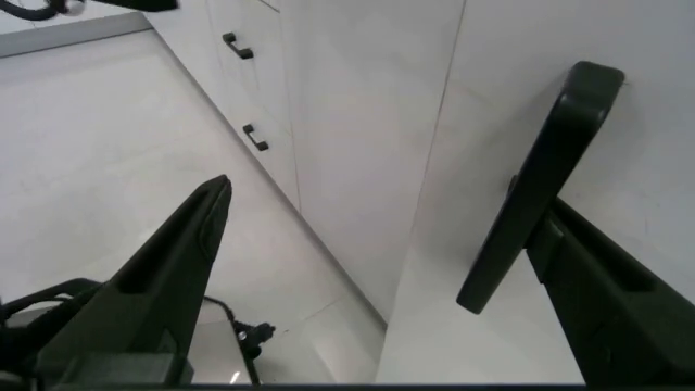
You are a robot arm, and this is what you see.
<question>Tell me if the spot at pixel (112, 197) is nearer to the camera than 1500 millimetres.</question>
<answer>Yes.</answer>
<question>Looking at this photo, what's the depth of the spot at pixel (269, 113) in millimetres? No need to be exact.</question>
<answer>698 millimetres.</answer>
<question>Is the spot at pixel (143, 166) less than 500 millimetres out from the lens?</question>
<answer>No.</answer>
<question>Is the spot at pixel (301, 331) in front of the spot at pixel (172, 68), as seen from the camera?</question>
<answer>Yes.</answer>
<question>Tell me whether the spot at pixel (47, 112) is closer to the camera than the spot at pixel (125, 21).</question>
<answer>Yes.</answer>
